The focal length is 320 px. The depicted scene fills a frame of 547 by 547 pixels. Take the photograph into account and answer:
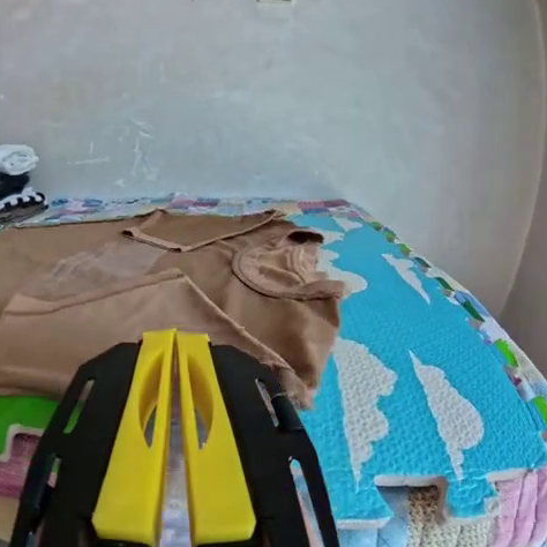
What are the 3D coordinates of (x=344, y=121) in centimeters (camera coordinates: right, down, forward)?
(30.2, -59.2, 124.8)

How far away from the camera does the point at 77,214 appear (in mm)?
1093

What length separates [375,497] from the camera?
19.5cm

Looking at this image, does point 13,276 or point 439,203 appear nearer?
point 13,276

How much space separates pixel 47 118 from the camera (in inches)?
43.47

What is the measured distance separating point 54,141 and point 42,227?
57.0 cm

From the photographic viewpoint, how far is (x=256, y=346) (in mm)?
312

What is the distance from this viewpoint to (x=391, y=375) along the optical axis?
31.3cm

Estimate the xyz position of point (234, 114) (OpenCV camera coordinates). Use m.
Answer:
(-0.117, -0.613, 1.202)

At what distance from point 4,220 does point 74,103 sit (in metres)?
0.58

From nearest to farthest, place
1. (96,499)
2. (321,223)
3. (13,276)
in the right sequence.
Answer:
(96,499) < (13,276) < (321,223)

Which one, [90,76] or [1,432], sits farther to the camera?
[90,76]

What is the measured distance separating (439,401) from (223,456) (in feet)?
0.95

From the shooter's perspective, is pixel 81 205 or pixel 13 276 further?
pixel 81 205

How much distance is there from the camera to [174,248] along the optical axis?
2.005 ft

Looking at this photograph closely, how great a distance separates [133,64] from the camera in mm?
1078

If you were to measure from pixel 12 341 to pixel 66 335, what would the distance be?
0.233 ft

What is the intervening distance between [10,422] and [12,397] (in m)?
0.03

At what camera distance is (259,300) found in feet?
1.39

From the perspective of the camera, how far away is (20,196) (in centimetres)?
100.6

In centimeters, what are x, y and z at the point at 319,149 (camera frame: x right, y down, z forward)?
(19.6, -48.8, 128.4)

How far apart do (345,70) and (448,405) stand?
1.27 m

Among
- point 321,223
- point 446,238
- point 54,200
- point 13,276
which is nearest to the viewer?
point 13,276
